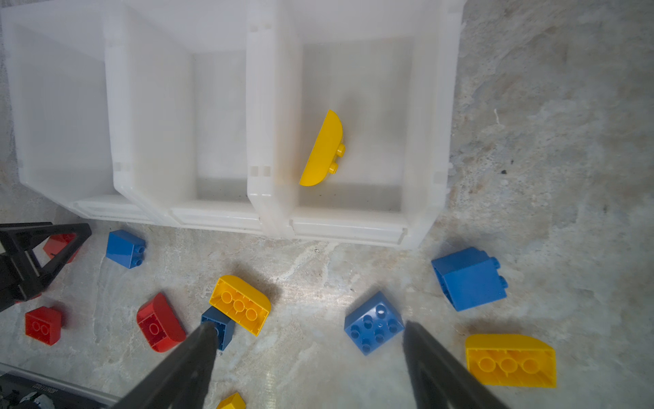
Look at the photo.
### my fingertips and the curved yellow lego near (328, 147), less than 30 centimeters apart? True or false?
True.

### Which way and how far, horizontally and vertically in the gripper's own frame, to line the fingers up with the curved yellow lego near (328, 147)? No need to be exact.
You'd move 1 centimeter to the right and 4 centimeters up.

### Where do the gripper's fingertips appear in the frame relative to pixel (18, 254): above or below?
The gripper's fingertips appear below pixel (18, 254) in the frame.

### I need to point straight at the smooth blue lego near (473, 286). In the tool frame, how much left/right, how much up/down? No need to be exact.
The in-plane displacement from the gripper axis to the smooth blue lego near (473, 286) amounts to 13 centimeters to the right and 5 centimeters down.

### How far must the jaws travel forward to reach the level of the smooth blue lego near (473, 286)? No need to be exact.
8 centimeters.

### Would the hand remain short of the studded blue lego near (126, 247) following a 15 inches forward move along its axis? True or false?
False.

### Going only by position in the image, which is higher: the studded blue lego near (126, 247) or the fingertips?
The studded blue lego near (126, 247) is higher in the image.

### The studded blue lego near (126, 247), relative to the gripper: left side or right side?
Confirmed: left.

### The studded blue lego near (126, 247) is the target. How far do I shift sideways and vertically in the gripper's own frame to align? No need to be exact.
The in-plane displacement from the gripper axis to the studded blue lego near (126, 247) amounts to 23 centimeters to the left and 8 centimeters down.

